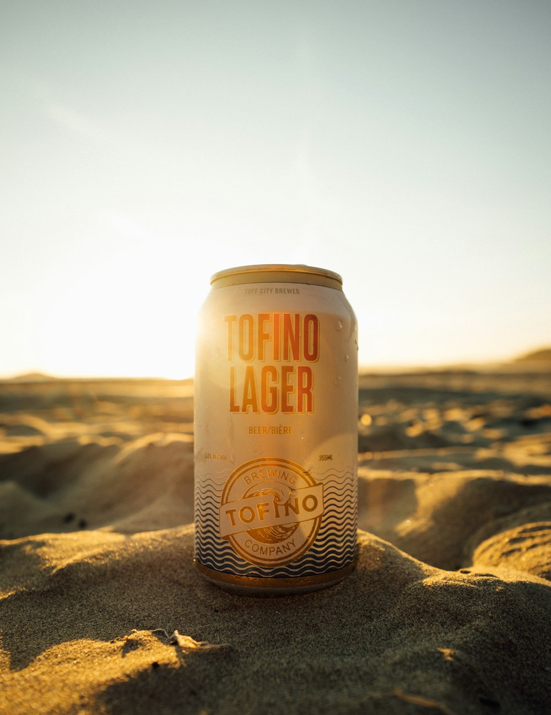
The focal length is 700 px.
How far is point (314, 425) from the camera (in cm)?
26.5
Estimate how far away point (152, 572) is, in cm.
28.8
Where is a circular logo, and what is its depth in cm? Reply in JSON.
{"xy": [271, 511], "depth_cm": 26.3}
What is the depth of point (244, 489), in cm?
26.5
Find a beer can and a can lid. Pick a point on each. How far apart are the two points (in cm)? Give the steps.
Beer can: at (277, 431), depth ≈ 26.2 cm
Can lid: at (277, 275), depth ≈ 27.4 cm
Gap across the image ≈ 6.0 cm
Depth gap = 27.4 − 26.2 = 1.2 cm
Straight-line distance = √(gap across the image² + depth gap²) = √(6.0² + 1.2²) = 6.1 cm
